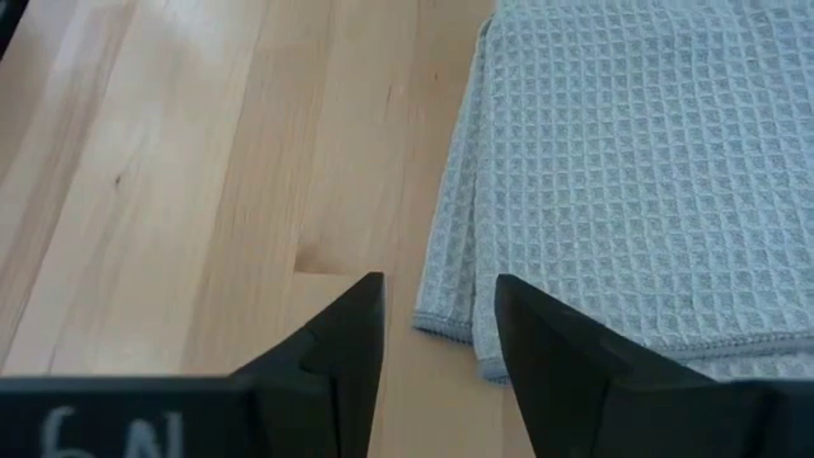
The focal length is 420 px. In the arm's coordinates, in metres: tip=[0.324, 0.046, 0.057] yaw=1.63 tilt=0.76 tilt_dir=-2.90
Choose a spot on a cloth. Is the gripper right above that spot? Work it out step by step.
Cloth: pixel (626, 196)
Going straight down, the gripper lands at: (463, 336)
Gap right in the picture ~ 0.074 m
Gap up in the picture ~ 0.058 m
Picture right, in the arm's axes = (cos(yaw), sin(yaw)) = (cos(1.63), sin(1.63)) = (-0.059, 0.998)
Picture up, in the arm's axes = (-sin(yaw), cos(yaw)) = (-0.998, -0.059)
Move = gap right * picture right + gap up * picture up = 0.074 * (-0.059, 0.998) + 0.058 * (-0.998, -0.059) = (-0.062, 0.070) m
Goal = tip + move = (0.324, 0.046) + (-0.062, 0.070) = (0.262, 0.116) m
Length of the move = sqrt((-0.062)**2 + 0.070**2) = 0.094 m
Lined up (within 0.02 m)? 0.094 >= 0.02, so no
